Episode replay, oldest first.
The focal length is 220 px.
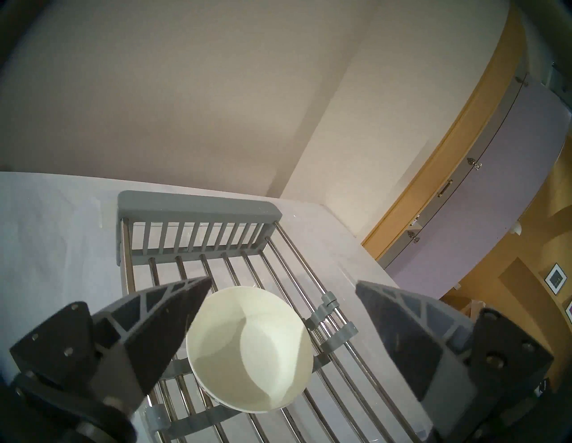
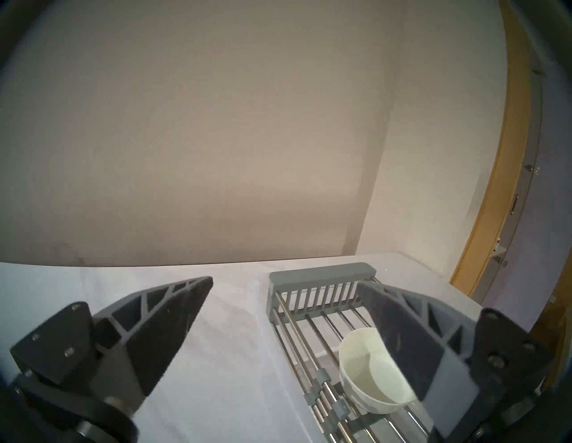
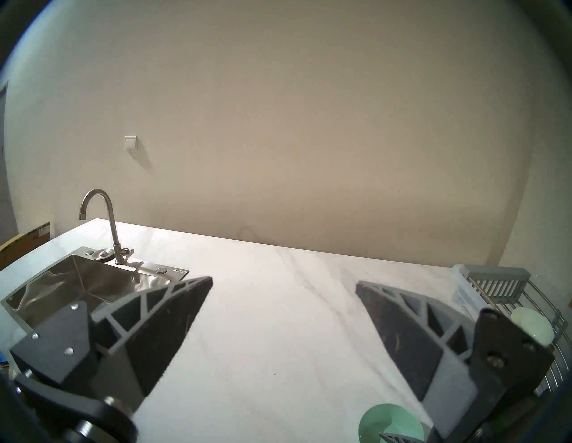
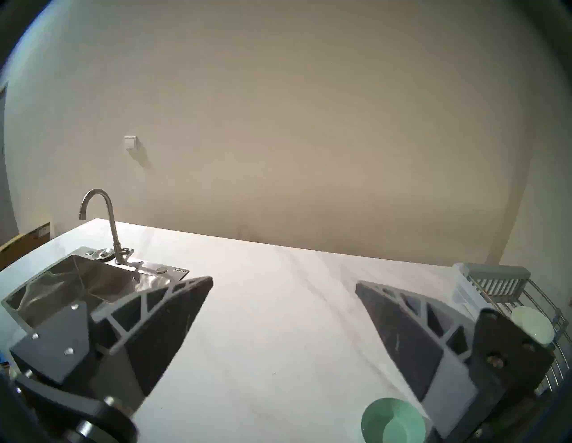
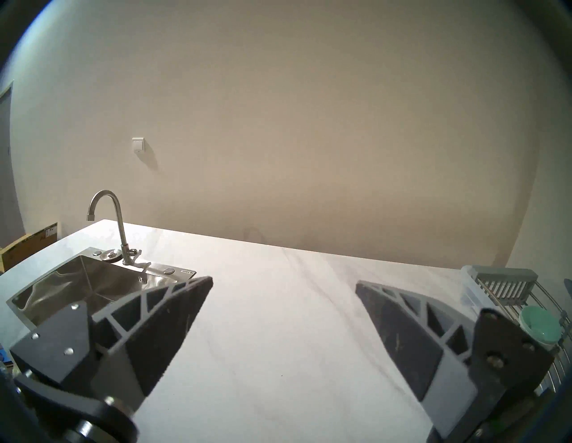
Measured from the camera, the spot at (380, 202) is 108.4 cm away.
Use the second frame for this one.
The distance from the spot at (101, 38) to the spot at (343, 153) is 114.5 cm.
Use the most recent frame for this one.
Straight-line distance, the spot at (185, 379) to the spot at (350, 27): 133.9 cm.
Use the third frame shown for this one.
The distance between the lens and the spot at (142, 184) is 120.6 cm.
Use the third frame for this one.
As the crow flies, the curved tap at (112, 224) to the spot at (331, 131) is 97.3 cm.
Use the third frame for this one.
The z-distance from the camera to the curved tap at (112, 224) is 67.0 cm.
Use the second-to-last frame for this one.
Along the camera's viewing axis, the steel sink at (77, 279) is 73.0 cm out.
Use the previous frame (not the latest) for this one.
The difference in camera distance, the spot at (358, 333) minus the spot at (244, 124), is -49.5 cm.
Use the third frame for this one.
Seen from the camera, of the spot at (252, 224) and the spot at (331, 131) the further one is the spot at (252, 224).
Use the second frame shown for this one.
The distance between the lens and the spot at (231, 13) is 69.5 cm.
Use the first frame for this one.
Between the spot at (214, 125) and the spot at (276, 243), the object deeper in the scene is the spot at (214, 125).
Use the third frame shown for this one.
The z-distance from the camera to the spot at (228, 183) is 114.7 cm.
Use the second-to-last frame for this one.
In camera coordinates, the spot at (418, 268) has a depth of 84.3 cm.
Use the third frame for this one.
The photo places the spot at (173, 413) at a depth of 32.0 cm.
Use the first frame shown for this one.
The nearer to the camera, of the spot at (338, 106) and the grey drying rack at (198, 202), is the grey drying rack at (198, 202).
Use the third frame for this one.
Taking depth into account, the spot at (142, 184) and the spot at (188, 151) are 37.5 cm apart.
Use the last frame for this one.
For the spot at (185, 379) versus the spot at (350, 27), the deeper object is the spot at (350, 27).
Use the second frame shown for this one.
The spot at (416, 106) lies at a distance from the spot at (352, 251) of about 89.2 cm.
